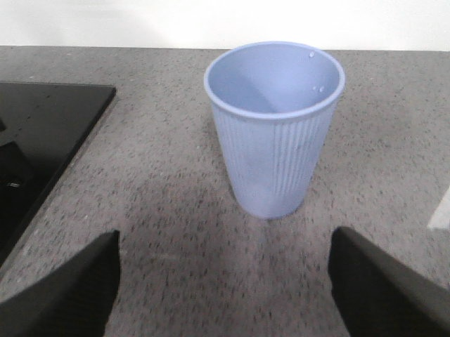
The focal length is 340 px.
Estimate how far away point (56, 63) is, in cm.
47.9
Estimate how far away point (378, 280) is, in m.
0.08
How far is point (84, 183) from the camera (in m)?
0.31
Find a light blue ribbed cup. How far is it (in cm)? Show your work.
Pixel: (274, 93)
Edge pixels: (264, 42), (305, 193)
Size in pixels = √((305 - 264)² + (193 - 42)²) = 156 px
Real size ≈ 11.4 cm
Depth = focal length × real size / size in pixels = 340 × 11.4 / 156 = 24.8 cm
